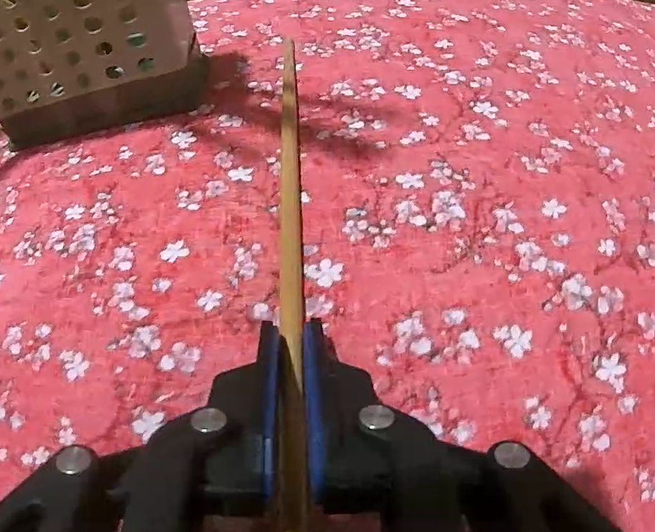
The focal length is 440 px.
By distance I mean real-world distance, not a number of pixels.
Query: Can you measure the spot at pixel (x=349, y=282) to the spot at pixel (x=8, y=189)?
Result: about 185 mm
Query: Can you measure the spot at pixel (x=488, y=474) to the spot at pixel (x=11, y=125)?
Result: about 268 mm
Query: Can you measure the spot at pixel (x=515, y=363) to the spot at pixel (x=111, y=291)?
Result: about 139 mm
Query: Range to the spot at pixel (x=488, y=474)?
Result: about 66 mm
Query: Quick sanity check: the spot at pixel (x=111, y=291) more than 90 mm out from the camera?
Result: yes
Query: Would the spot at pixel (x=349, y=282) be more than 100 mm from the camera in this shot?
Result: yes
